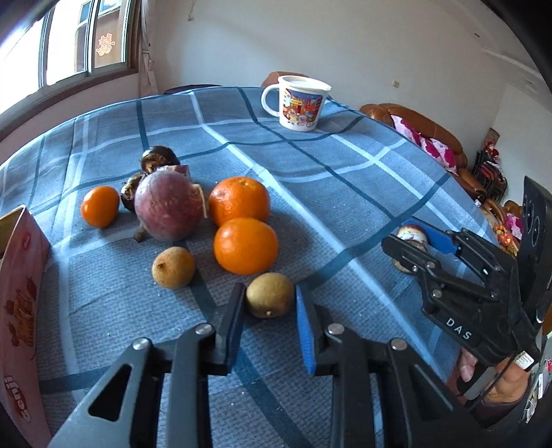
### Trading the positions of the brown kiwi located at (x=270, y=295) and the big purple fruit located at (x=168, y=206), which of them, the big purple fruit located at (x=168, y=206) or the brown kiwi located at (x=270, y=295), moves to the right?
The big purple fruit.

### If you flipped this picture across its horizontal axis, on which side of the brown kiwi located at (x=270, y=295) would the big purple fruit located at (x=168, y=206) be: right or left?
Left.

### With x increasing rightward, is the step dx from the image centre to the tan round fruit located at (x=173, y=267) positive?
No.

